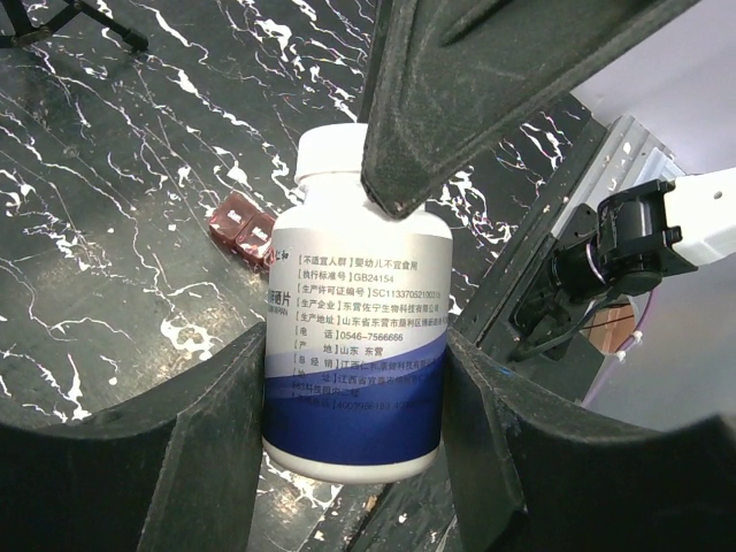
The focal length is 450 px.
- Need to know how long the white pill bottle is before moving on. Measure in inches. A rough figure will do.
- Probably 3 in.
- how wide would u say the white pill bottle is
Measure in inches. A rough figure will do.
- Best guess: 2 in.
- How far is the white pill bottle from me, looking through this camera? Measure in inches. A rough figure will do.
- I'd estimate 4 in.
